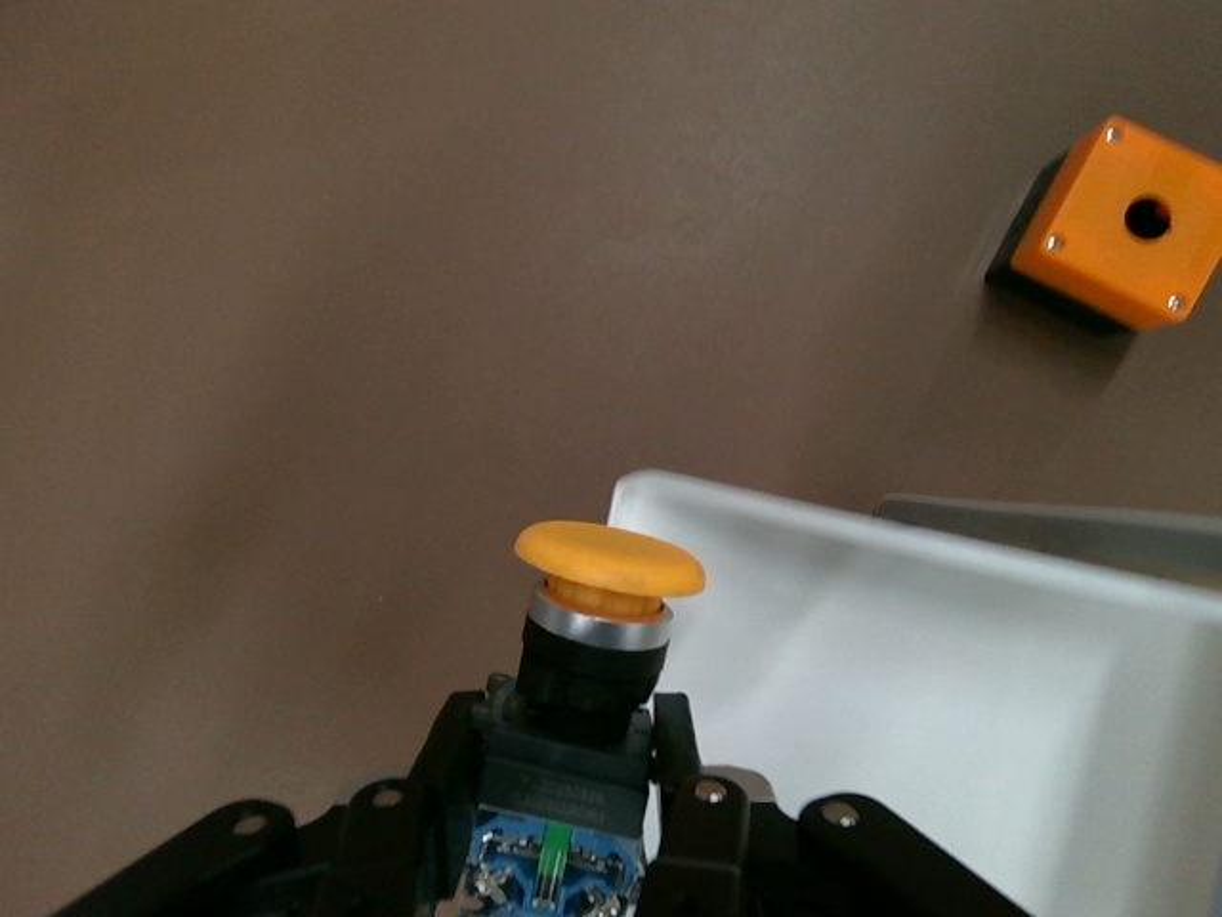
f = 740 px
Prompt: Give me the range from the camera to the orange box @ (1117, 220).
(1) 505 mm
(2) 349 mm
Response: (2)

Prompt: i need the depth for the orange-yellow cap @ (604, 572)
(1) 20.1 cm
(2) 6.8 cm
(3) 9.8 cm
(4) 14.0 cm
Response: (4)

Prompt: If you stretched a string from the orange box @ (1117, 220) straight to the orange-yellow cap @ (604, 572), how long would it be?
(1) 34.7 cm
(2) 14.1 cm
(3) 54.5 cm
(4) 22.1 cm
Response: (1)

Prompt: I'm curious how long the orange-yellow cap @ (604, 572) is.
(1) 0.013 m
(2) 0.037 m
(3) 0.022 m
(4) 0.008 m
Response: (2)

